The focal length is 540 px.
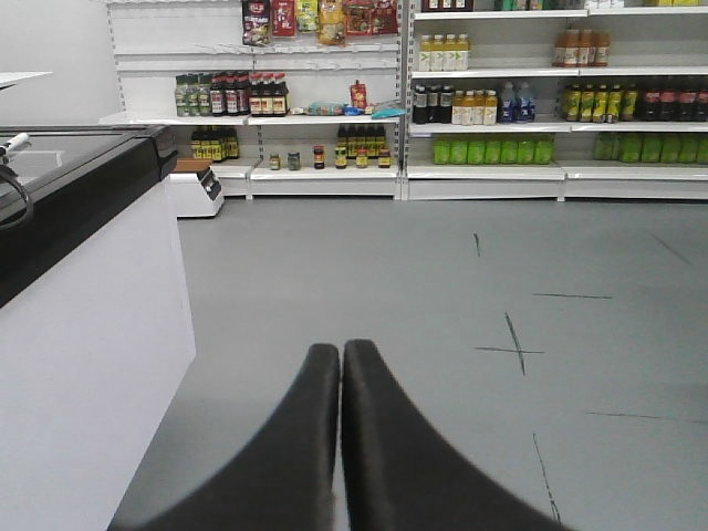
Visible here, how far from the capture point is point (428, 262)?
8.091 ft

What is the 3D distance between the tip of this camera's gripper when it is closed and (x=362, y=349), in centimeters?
1.2

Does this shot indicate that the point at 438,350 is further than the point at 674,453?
Yes

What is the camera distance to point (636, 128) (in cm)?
310.9

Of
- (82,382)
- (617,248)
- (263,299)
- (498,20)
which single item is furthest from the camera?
(498,20)

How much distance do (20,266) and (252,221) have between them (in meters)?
2.42

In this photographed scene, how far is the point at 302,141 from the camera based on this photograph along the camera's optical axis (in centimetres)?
362.7

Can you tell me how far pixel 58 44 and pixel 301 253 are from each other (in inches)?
89.61

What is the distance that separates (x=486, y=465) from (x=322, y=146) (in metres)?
2.37

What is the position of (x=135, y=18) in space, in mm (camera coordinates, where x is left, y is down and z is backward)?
(1259, -1390, -3416)

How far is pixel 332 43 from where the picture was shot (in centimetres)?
336.6

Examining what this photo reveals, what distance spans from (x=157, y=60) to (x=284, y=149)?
97.2cm

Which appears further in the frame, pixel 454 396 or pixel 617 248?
pixel 617 248

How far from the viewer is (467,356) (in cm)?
178.7

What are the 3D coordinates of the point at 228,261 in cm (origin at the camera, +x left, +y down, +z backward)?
(51.2, 8.8, -253.0)

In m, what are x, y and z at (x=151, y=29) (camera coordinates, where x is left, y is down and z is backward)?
(1.172, -1.330, -3.438)

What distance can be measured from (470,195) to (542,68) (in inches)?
33.26

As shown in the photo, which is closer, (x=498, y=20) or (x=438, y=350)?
(x=438, y=350)

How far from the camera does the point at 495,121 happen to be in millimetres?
3188

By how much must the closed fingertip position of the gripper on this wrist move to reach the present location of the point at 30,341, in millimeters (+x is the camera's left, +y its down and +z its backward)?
(357, 84, -518)

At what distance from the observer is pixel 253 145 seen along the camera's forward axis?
3.67 meters

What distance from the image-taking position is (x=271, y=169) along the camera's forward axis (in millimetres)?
3450

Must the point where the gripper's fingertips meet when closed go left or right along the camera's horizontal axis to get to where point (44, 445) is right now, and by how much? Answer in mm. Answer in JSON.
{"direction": "left", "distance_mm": 355}

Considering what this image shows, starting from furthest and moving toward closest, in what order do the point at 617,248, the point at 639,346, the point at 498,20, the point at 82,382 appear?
1. the point at 498,20
2. the point at 617,248
3. the point at 639,346
4. the point at 82,382

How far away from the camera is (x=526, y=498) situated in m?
1.27

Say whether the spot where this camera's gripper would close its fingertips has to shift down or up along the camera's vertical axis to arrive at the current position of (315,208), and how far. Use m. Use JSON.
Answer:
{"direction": "up", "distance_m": 0.229}

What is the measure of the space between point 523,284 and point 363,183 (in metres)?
1.34
